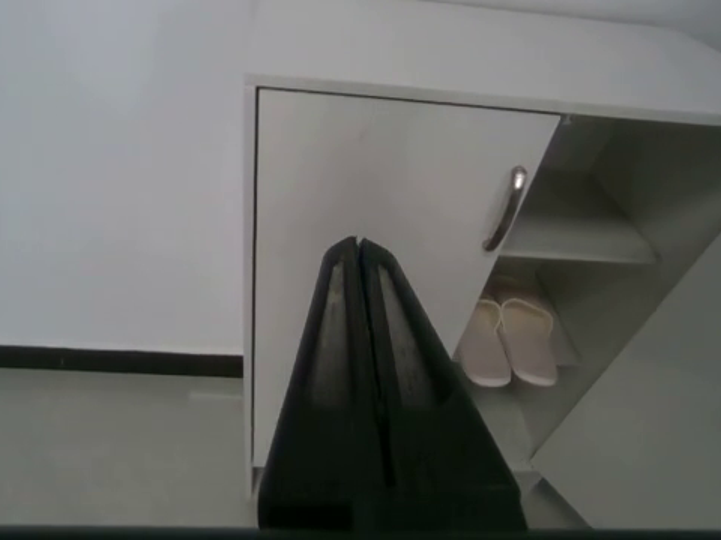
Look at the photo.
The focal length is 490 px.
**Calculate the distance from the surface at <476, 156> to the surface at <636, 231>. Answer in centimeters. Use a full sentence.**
A straight line from the surface at <476, 156> to the surface at <636, 231> would be 42.5 centimeters long.

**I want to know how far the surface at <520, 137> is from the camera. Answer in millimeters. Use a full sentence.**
The distance from the camera to the surface at <520, 137> is 469 millimeters.

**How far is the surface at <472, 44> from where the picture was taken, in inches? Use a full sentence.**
The camera sees the surface at <472, 44> at a depth of 20.8 inches.

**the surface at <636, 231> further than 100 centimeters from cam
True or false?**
False.

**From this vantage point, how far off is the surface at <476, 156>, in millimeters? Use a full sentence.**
The estimated depth of the surface at <476, 156> from the camera is 474 millimeters.

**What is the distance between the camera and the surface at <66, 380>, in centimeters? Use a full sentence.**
From the lens, the surface at <66, 380> is about 108.4 centimeters away.

